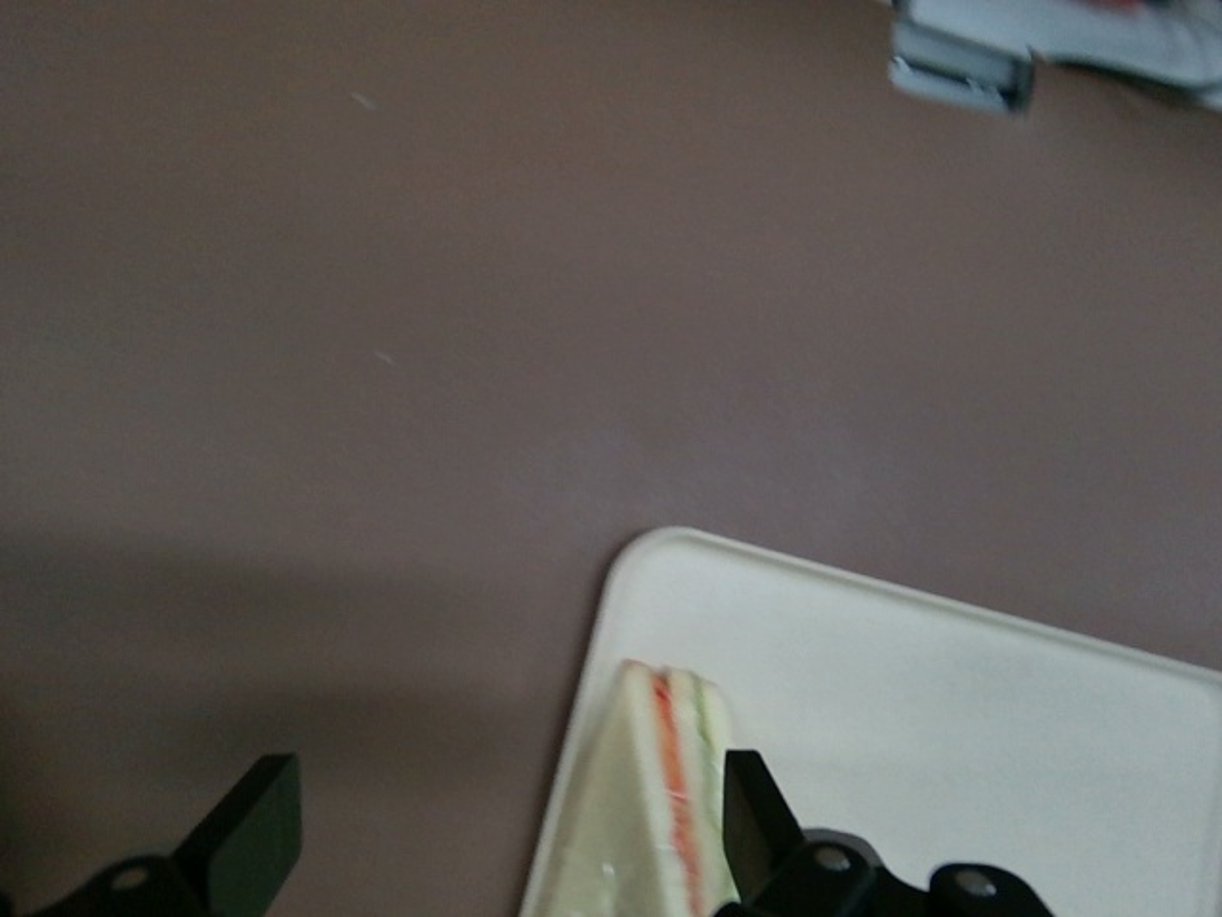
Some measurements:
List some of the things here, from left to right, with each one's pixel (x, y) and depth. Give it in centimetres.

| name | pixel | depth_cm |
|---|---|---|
| wrapped sandwich | [640, 830] | 32.4 |
| white tray | [925, 728] | 37.4 |

